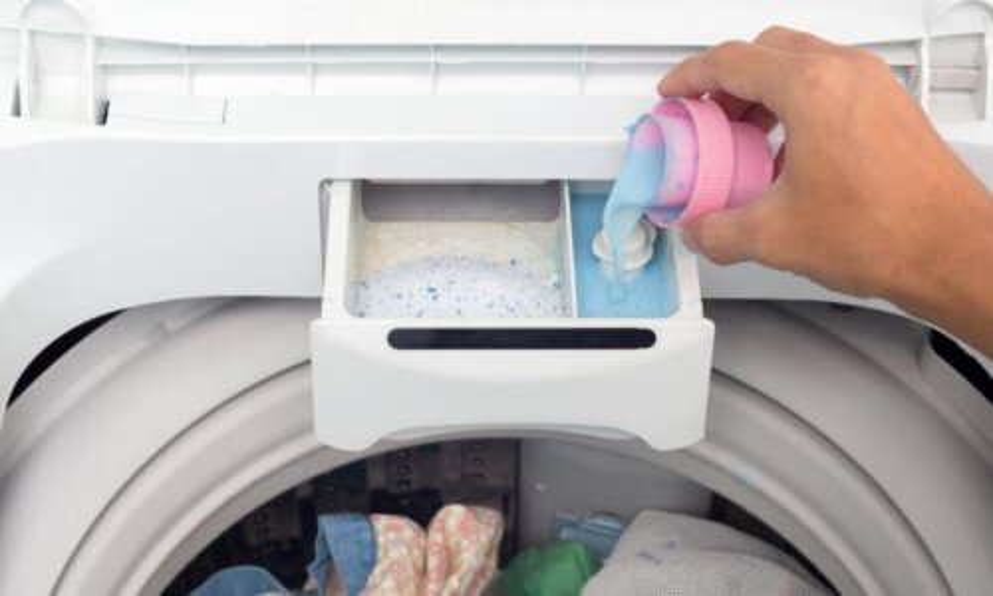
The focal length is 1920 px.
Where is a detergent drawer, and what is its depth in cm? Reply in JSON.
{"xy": [499, 320], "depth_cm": 77.9}
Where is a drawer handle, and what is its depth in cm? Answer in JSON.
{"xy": [521, 338], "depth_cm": 81.3}
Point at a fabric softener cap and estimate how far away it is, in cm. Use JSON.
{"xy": [702, 159], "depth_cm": 75.9}
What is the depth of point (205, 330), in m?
0.907
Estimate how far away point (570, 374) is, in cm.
79.4
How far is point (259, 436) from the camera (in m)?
0.916
